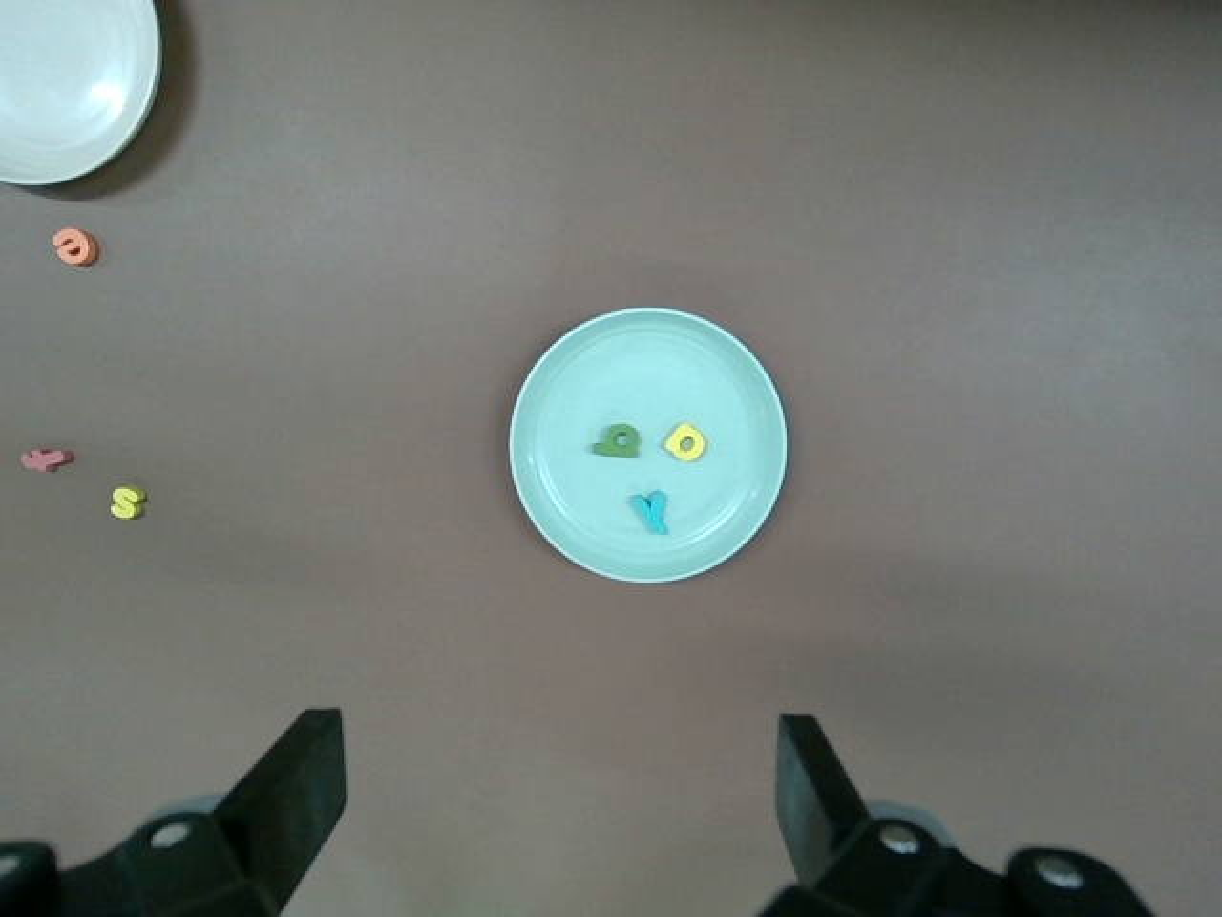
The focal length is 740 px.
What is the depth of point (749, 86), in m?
0.513
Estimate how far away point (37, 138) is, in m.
0.527
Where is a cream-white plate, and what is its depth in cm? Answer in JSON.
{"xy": [79, 58], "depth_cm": 51.9}
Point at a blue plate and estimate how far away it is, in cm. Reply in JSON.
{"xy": [663, 514], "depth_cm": 55.5}
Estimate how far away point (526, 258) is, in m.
0.536
